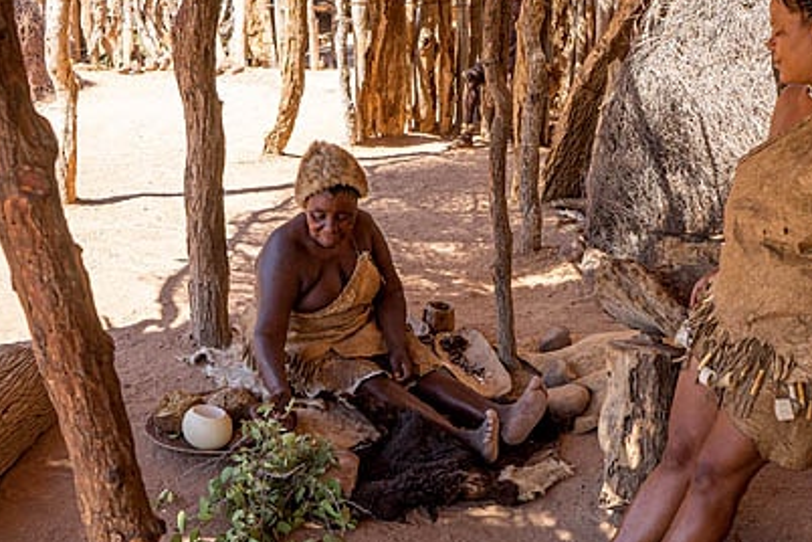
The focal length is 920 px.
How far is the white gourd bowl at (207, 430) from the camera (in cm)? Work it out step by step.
Endpoints: (181, 427), (233, 427)
Physical span ~ 18.2 cm
Apparent span = 233 - 181 = 52 px
Distance from the camera = focal length * physical span / apparent span = 920 * 18.2 / 52 = 322.0 cm
